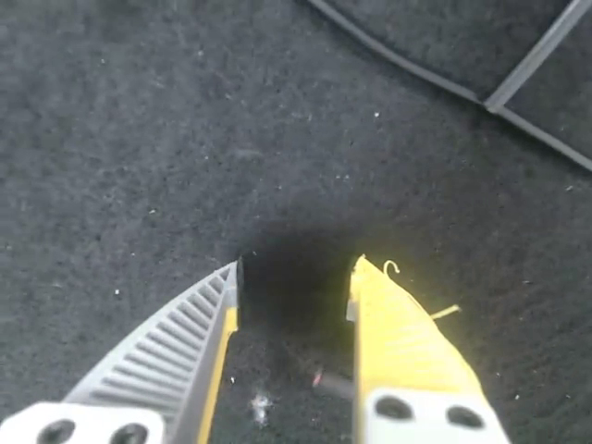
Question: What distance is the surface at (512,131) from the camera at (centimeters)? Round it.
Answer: 11 centimeters

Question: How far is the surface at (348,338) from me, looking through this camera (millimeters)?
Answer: 133 millimeters

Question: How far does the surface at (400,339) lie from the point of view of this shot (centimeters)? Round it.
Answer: 9 centimeters

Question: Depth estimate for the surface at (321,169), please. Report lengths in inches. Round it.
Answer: 4 inches

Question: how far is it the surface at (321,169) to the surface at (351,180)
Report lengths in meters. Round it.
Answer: 0.01 meters

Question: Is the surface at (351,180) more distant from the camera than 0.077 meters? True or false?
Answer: true

